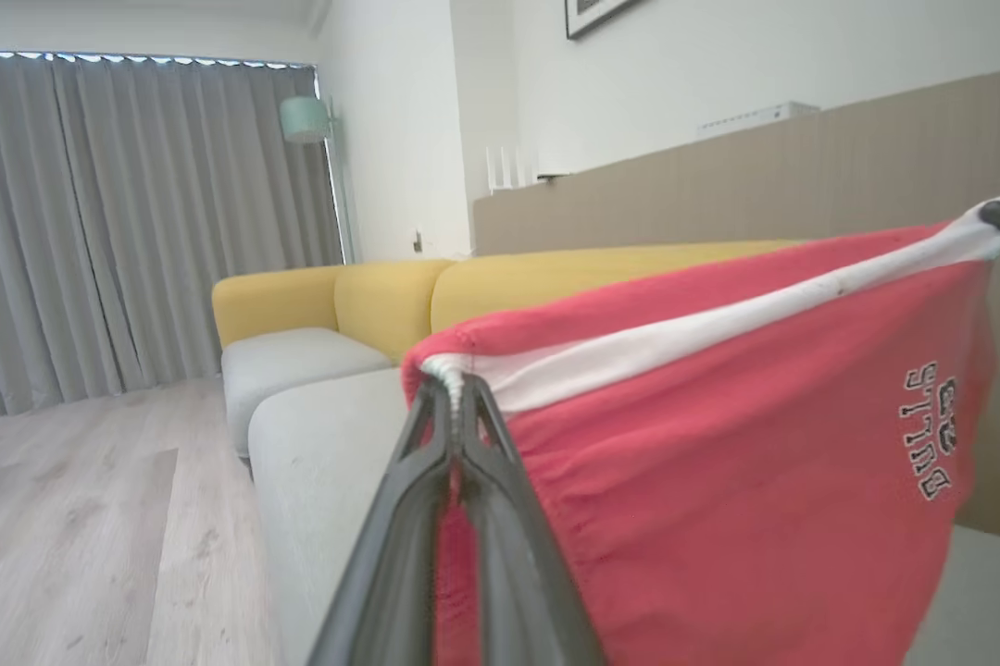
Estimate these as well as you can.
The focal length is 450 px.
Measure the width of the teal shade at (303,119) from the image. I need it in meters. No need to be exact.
0.28 meters.
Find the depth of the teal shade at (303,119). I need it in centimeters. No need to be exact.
260 centimeters.
